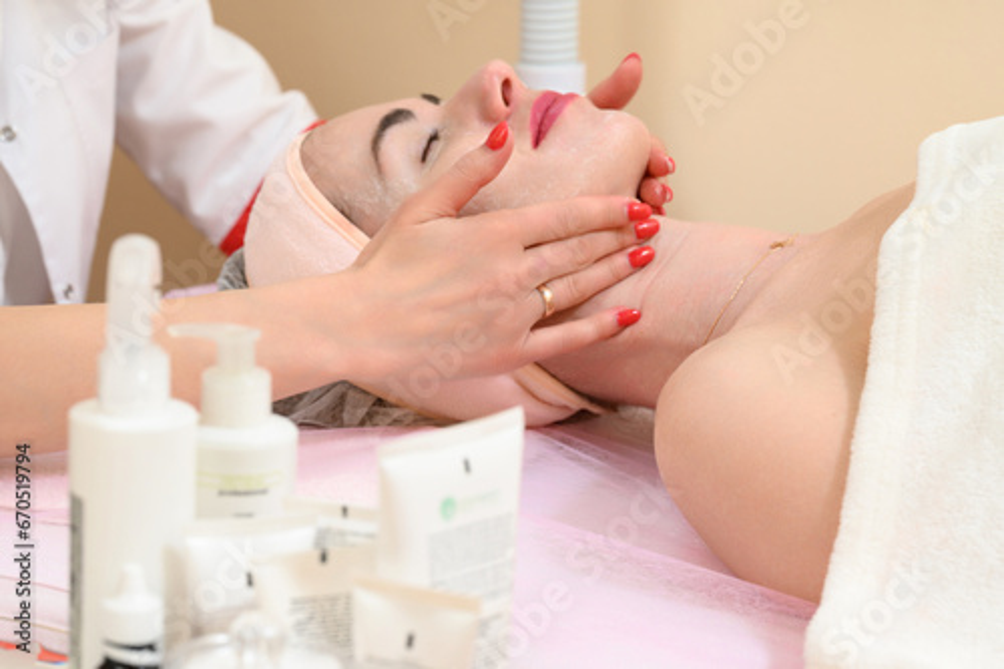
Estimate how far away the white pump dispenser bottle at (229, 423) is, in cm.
120.8
